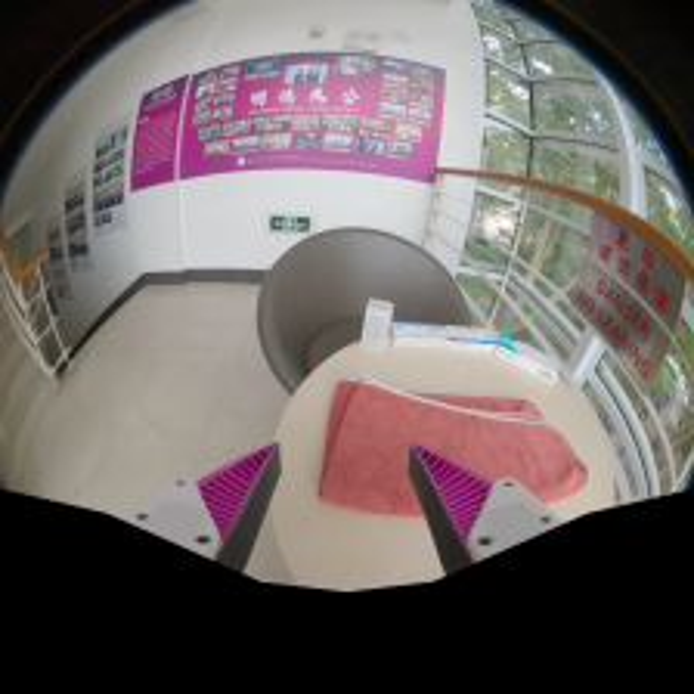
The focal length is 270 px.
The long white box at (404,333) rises 0.8 inches from the table.
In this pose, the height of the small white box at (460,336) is 0.8 inches.
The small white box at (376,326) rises 2.9 inches from the table.
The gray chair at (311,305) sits 39.6 inches from the camera.
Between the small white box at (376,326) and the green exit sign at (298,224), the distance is 75.0 inches.
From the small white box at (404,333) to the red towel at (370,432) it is 9.5 inches.
